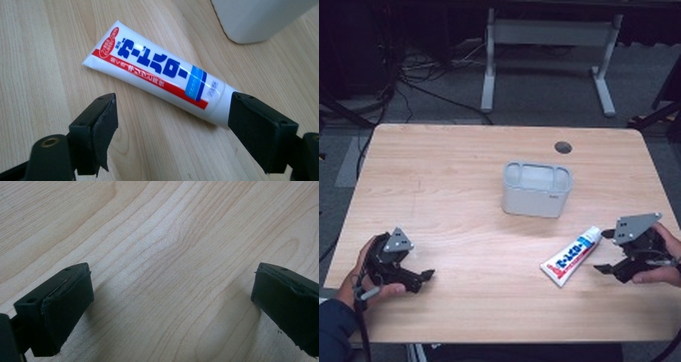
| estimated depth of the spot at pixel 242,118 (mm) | 85 |
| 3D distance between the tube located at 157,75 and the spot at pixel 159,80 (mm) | 5 |
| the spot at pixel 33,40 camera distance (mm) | 166 |
